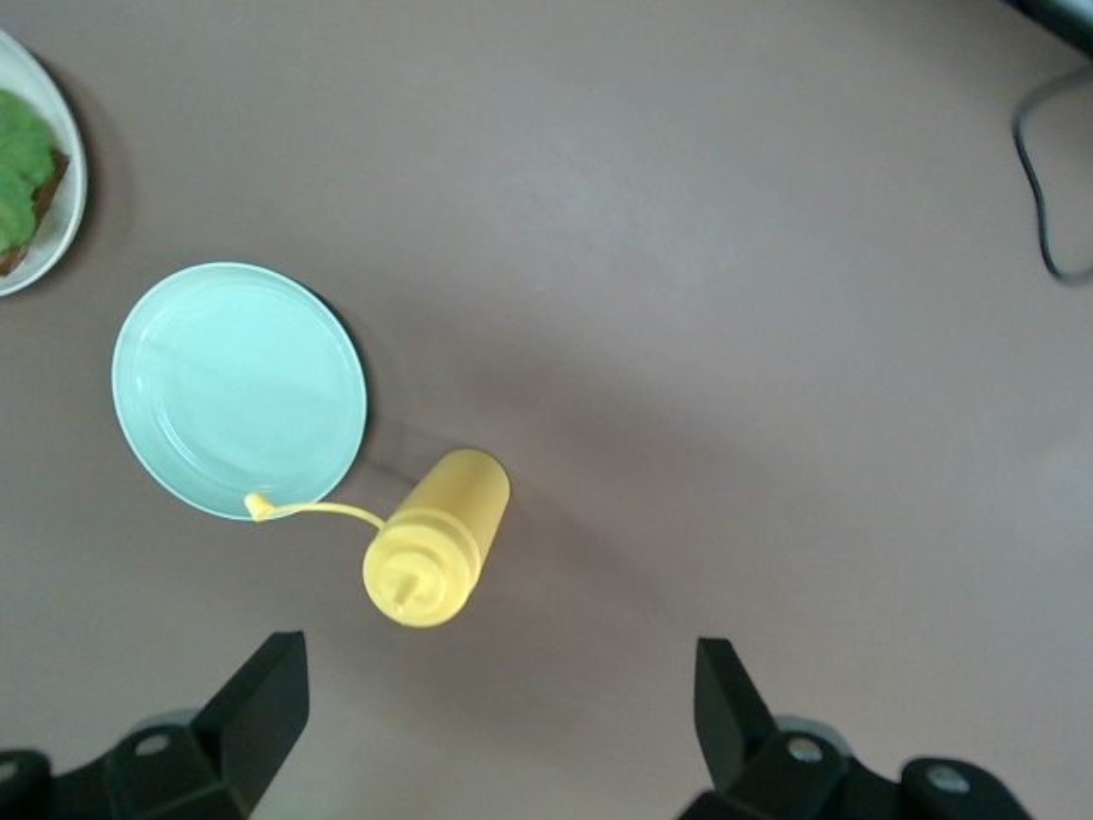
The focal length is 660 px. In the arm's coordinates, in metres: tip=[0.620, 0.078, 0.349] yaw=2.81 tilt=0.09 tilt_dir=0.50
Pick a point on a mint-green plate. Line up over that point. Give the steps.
Mint-green plate: pixel (241, 409)
Going straight down, the gripper lands at: (558, 408)
Gap right in the picture ≈ -0.250 m
Gap up in the picture ≈ 0.001 m
Picture right, in the arm's axes = (cos(yaw), sin(yaw)) = (cos(2.81), sin(2.81)) = (-0.946, 0.326)
Picture up, in the arm's axes = (-sin(yaw), cos(yaw)) = (-0.326, -0.946)
Move = gap right × picture right + gap up × picture up = -0.250 × (-0.946, 0.326) + 0.001 × (-0.326, -0.946) = (0.236, -0.082) m
New position = tip + move = (0.620, 0.078) + (0.236, -0.082) = (0.856, -0.004) m
Distance to move = √(0.236² + (-0.082)²) = 0.250 m
Lined up to begin with (within 0.02 m)? 0.250 ≥ 0.02, so no
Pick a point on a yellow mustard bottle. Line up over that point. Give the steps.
Yellow mustard bottle: pixel (434, 544)
Going straight down, the gripper lands at: (558, 408)
Gap right in the picture ≈ -0.063 m
Gap up in the picture ≈ -0.048 m
Picture right, in the arm's axes = (cos(yaw), sin(yaw)) = (cos(2.81), sin(2.81)) = (-0.946, 0.326)
Picture up, in the arm's axes = (-sin(yaw), cos(yaw)) = (-0.326, -0.946)
Move = gap right × picture right + gap up × picture up = -0.063 × (-0.946, 0.326) + (-0.048) × (-0.326, -0.946) = (0.075, 0.025) m
New position = tip + move = (0.620, 0.078) + (0.075, 0.025) = (0.695, 0.103) m
Distance to move = √(0.075² + 0.025²) = 0.079 m
Lined up to begin with (within 0.02 m)? 0.079 ≥ 0.02, so no
